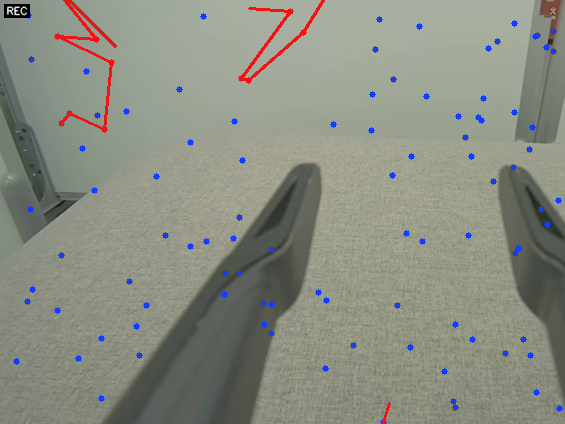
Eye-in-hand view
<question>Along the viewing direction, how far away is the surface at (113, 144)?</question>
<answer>around 96.7 centimeters</answer>
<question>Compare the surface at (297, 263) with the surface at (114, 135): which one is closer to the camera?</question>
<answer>the surface at (297, 263)</answer>
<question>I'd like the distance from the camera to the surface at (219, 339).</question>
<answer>around 7.3 centimeters</answer>
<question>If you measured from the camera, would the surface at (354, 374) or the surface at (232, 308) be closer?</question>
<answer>the surface at (232, 308)</answer>
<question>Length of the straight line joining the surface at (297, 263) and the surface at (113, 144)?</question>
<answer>around 94.9 centimeters</answer>
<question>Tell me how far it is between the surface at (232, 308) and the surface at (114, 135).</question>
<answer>around 94.8 centimeters</answer>
